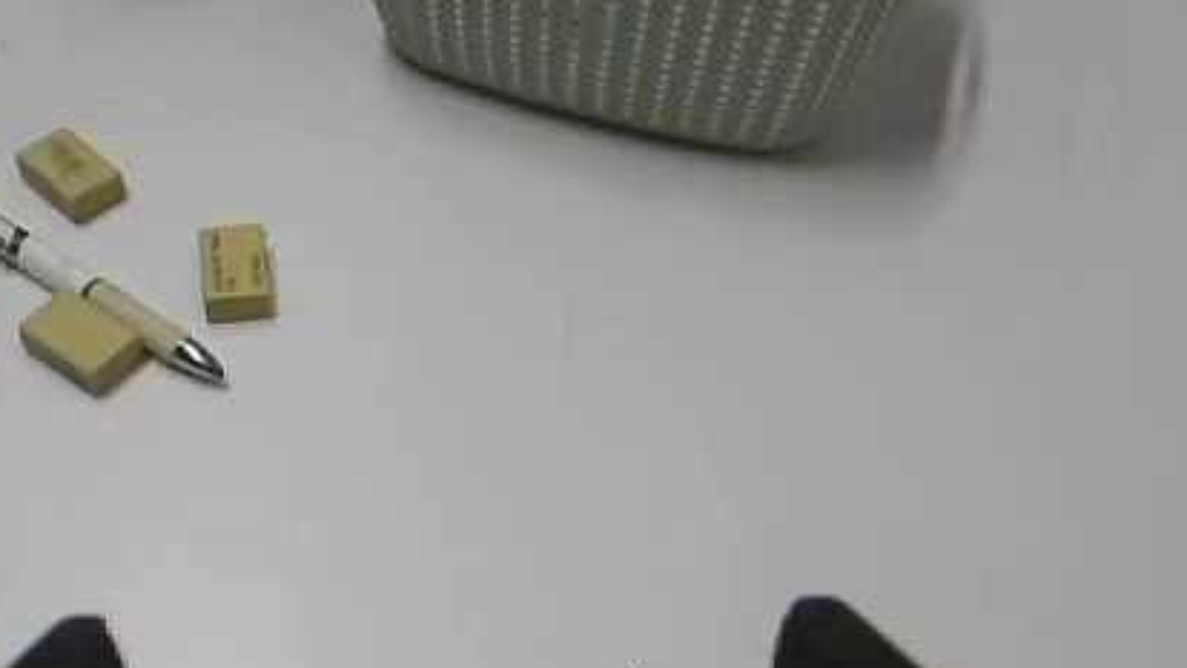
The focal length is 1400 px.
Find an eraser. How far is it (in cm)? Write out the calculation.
Position in the image: (58, 161)
Endpoints: (37, 145), (108, 208)
Span in pixels = √((108 − 37)² + (208 − 145)²) = 95 px
Real span ≈ 3.3 cm
Depth = focal length × real span ÷ span in pixels = 1400 × 3.3 ÷ 95 = 48.6 cm
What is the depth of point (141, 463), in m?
0.413
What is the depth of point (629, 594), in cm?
39.1
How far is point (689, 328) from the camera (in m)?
0.454
